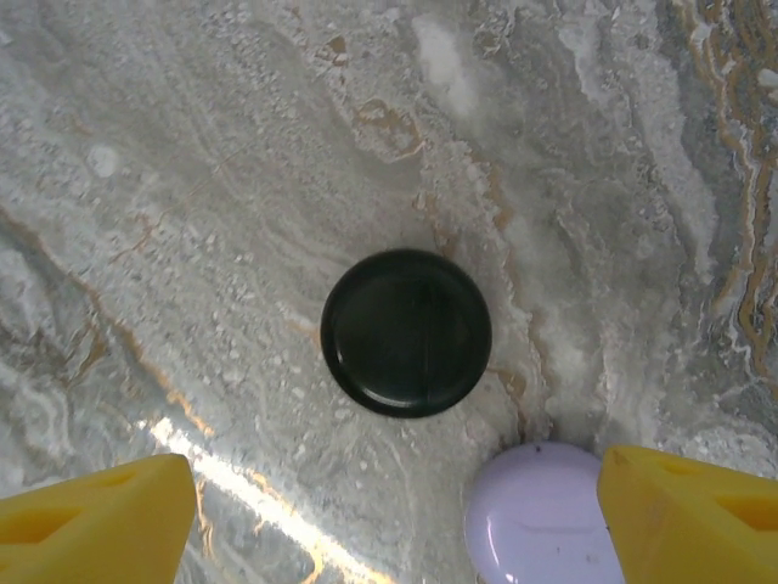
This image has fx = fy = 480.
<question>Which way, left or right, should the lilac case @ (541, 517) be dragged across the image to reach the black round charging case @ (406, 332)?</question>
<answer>left</answer>
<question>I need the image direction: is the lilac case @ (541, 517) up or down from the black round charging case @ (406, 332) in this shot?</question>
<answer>down</answer>
